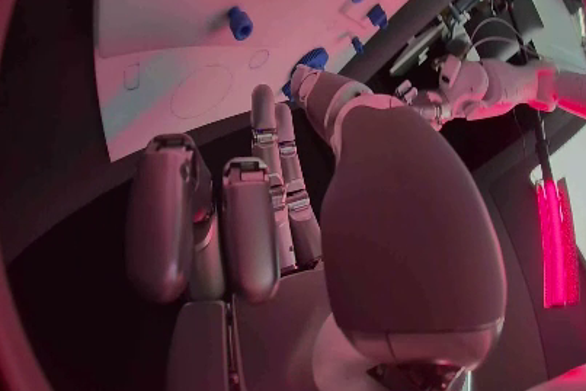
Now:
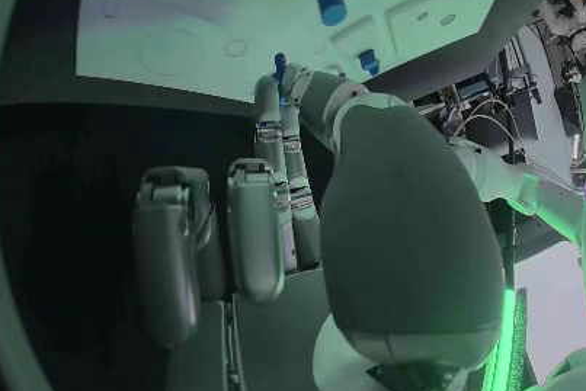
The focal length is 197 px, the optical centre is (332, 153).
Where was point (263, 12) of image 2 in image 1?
[282, 13]
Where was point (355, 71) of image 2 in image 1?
[364, 30]
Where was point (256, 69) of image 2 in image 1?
[279, 70]
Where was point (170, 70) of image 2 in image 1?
[200, 109]
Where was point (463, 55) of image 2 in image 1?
out of view
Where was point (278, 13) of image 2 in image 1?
[295, 9]
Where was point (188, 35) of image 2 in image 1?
[212, 68]
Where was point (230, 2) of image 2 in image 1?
[252, 18]
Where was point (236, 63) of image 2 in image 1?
[260, 72]
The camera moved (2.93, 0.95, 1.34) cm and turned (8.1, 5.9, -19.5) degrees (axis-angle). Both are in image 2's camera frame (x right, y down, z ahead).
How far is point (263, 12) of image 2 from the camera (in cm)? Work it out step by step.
In image 1: (282, 13)
Lens distortion: too large to triangulate
Depth by eye ≈ 13.8 cm
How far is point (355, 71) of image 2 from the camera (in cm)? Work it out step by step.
In image 1: (364, 30)
Lens distortion: too large to triangulate
Depth by eye ≈ 31.6 cm
